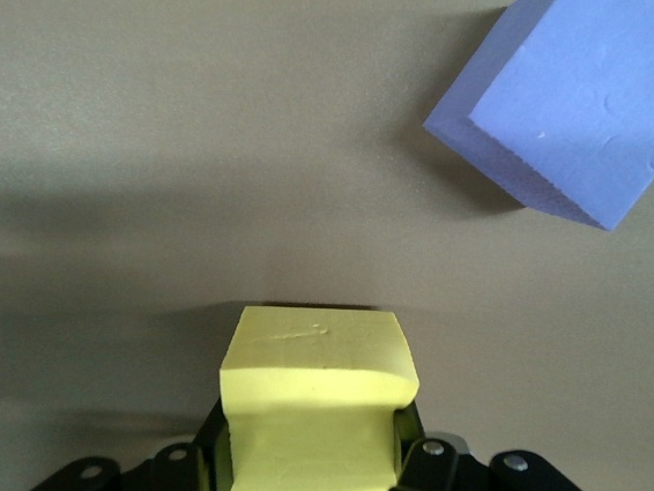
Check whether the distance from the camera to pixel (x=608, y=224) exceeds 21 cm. No.
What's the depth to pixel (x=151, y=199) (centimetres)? Around 19.0 cm.
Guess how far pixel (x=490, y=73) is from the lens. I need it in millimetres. Around 135 mm.
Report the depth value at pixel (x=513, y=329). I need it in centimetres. Around 20.5 cm.
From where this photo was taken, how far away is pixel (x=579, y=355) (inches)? Around 8.2 in.
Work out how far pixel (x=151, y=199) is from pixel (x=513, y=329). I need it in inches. Around 6.8 in.
